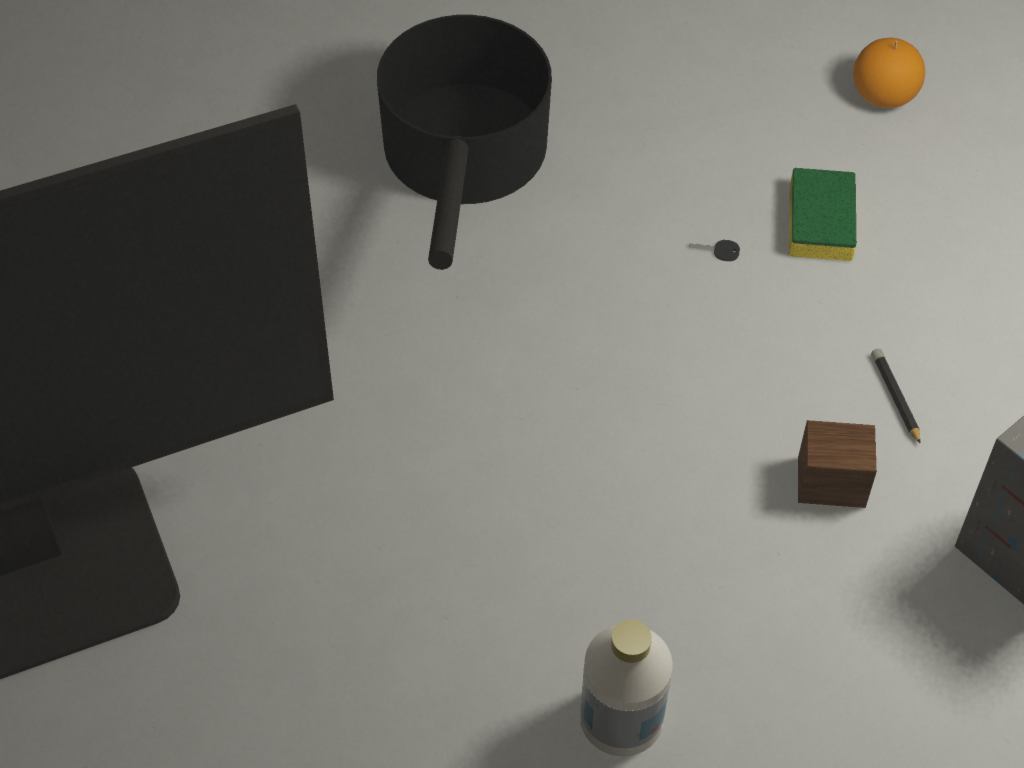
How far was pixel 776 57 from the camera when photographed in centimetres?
196.6

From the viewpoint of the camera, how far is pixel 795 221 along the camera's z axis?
1797 millimetres

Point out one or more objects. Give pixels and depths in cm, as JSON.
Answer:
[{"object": "block", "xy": [836, 464], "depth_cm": 159.4}, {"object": "key", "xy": [720, 249], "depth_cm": 180.7}]

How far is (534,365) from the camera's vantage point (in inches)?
67.98

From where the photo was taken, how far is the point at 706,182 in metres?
1.861

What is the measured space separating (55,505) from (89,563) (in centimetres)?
6.9

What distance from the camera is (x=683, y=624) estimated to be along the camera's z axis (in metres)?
1.570

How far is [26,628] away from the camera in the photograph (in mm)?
1550

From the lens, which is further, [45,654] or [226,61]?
[226,61]

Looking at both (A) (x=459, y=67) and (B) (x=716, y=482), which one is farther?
(A) (x=459, y=67)

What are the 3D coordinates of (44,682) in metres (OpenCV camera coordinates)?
(-0.383, 0.245, 1.533)

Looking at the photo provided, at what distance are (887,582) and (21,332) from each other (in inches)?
29.42

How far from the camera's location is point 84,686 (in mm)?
1531

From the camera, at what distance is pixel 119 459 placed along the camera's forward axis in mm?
1505

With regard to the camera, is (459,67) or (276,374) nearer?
(276,374)

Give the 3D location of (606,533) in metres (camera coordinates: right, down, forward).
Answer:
(0.082, 0.130, 1.621)

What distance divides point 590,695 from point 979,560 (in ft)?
1.251

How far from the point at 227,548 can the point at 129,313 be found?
0.307 metres
